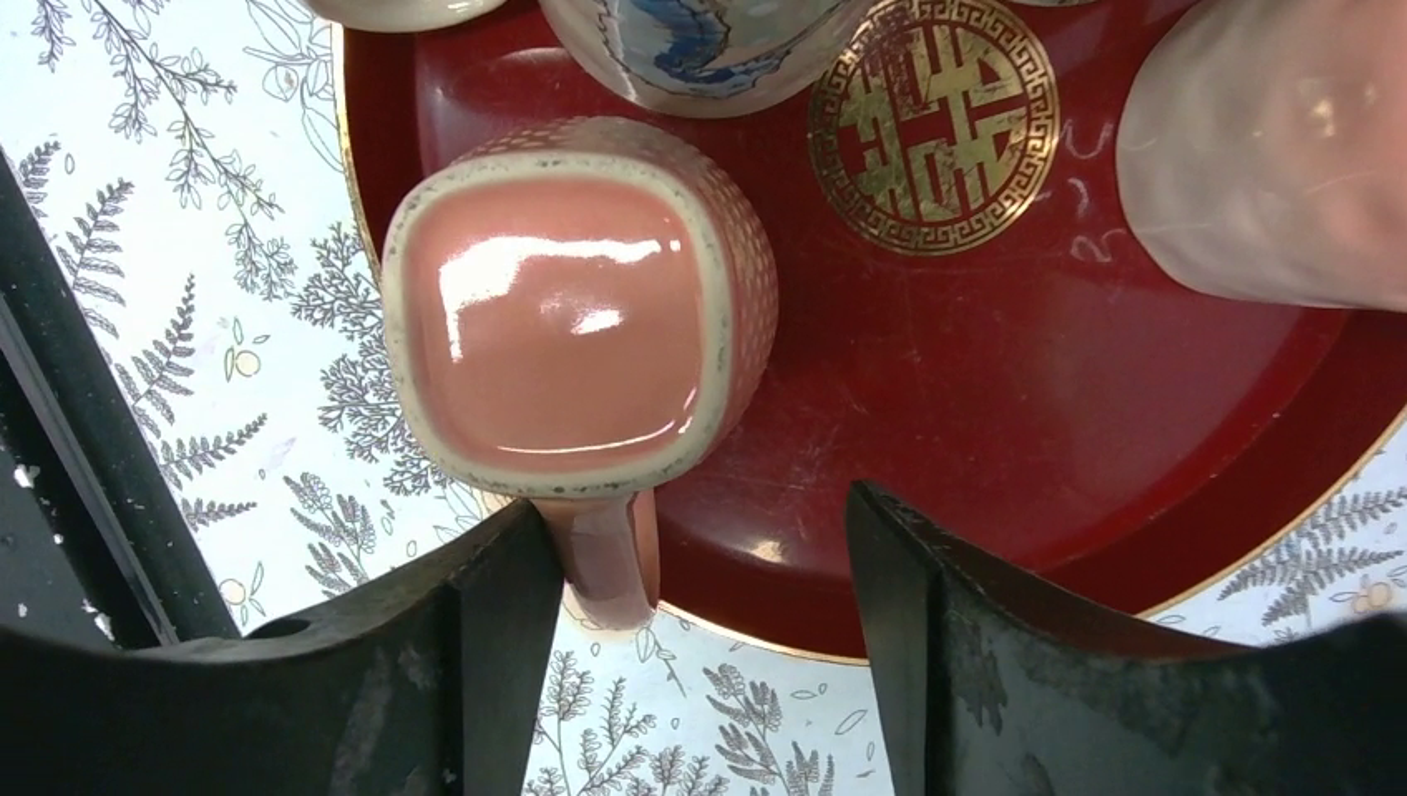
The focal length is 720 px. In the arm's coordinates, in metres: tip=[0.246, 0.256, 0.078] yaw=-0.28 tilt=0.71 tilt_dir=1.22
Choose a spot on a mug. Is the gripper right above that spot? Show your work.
Mug: at (578, 272)
Spot straight below the gripper: (696, 431)
Offset right in the picture: about -0.019 m
Offset up in the picture: about 0.044 m
Picture right, in the arm's axes = (cos(yaw), sin(yaw)) = (cos(-0.28), sin(-0.28)) = (0.961, -0.276)
Picture up, in the arm's axes = (-sin(yaw), cos(yaw)) = (0.276, 0.961)
Move = offset right * picture right + offset up * picture up = -0.019 * (0.961, -0.276) + 0.044 * (0.276, 0.961) = (-0.006, 0.048) m
New position = tip + move = (0.246, 0.256) + (-0.006, 0.048) = (0.240, 0.304) m
Distance to move = sqrt((-0.006)^2 + 0.048^2) = 0.048 m
Lined up (within 0.02 m)? 0.048 >= 0.02, so no
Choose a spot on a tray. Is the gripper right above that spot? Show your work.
Tray: at (1115, 418)
Spot straight below the gripper: (696, 431)
Offset right in the picture: about 0.127 m
Offset up in the picture: about 0.002 m
Picture right, in the arm's axes = (cos(yaw), sin(yaw)) = (cos(-0.28), sin(-0.28)) = (0.961, -0.276)
Picture up, in the arm's axes = (-sin(yaw), cos(yaw)) = (0.276, 0.961)
Move = offset right * picture right + offset up * picture up = 0.127 * (0.961, -0.276) + 0.002 * (0.276, 0.961) = (0.123, -0.033) m
New position = tip + move = (0.246, 0.256) + (0.123, -0.033) = (0.369, 0.223) m
Distance to move = sqrt(0.123^2 + (-0.033)^2) = 0.127 m
Lined up (within 0.02 m)? 0.127 >= 0.02, so no
